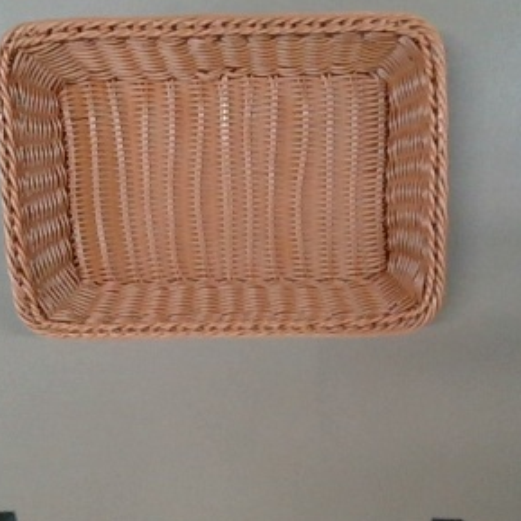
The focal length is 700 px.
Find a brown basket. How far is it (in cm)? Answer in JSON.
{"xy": [217, 175], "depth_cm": 59.8}
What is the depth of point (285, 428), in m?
0.640
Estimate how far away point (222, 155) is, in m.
0.595
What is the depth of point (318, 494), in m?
0.651
